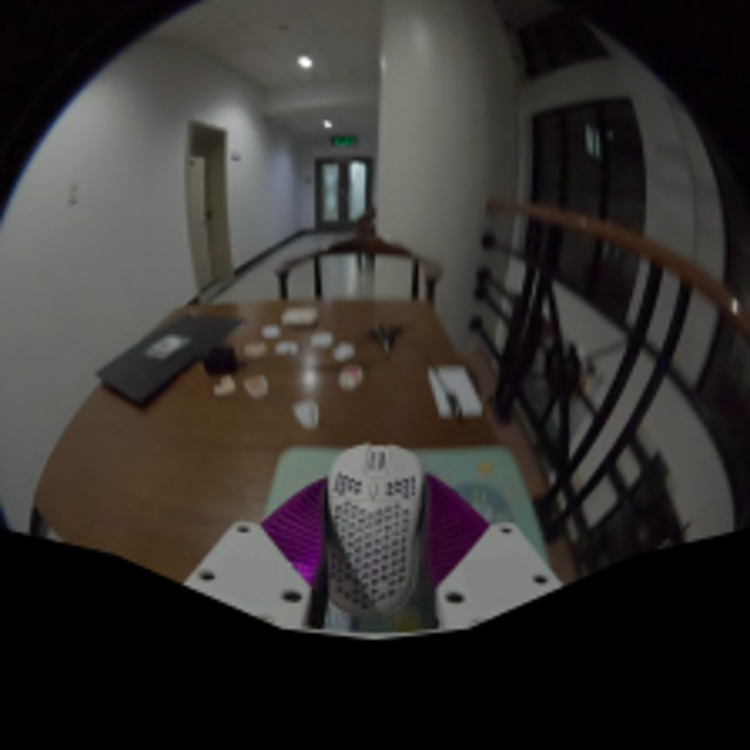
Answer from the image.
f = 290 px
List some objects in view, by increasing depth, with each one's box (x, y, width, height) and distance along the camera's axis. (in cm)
green mouse pad: [265, 445, 281, 114]; 28.3 cm
small white packet: [295, 402, 23, 27]; 36.7 cm
black laptop: [97, 315, 144, 90]; 40.2 cm
small black box: [204, 348, 34, 27]; 41.7 cm
white notepad: [429, 365, 53, 54]; 43.6 cm
small white packet: [335, 342, 20, 20]; 50.4 cm
small white packet: [311, 331, 24, 17]; 53.1 cm
wooden chair: [275, 231, 167, 74]; 125.9 cm

